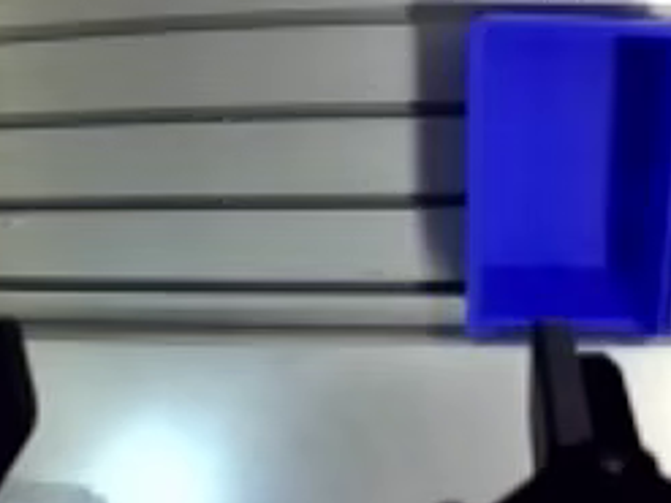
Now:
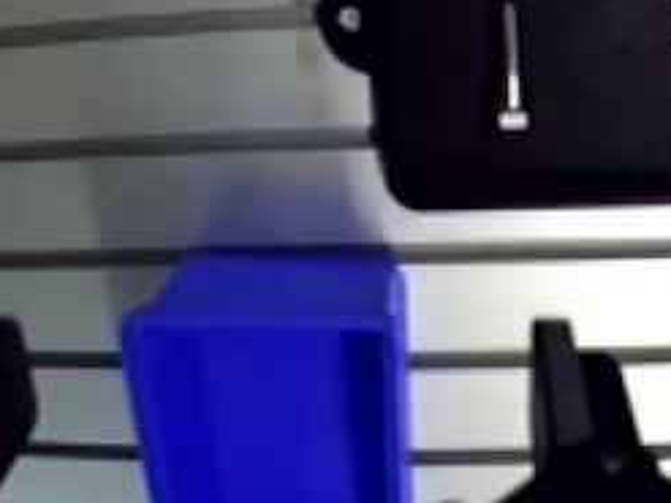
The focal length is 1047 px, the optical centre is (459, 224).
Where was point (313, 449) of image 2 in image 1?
[575, 190]
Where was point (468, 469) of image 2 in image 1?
out of view
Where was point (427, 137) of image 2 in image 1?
out of view
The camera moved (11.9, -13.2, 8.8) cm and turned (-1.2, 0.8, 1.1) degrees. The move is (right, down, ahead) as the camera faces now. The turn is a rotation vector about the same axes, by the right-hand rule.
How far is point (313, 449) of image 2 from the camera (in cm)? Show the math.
Match in image 1: (575, 190)
Lens distortion: small
Corrected for the turn = (575, 190) rotated by (1.2, -0.8, -1.1) degrees = (559, 166)
Shift in y = 166 - 449 = -283 px
Pixels from centre = 166 - 224 = -58 px
Depth = (focal length * move down - pixels from centre * move ahead) / shift = (1047 * (-13.2) - (-58) * 8.8) / (-283) = (-13820.4 - (-510.4)) / (-283) = -13310 / (-283) = 47.0 cm
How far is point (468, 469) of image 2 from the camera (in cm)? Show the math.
Match in image 1: out of view, so can't triangulate
Depth ~ 46.7 cm
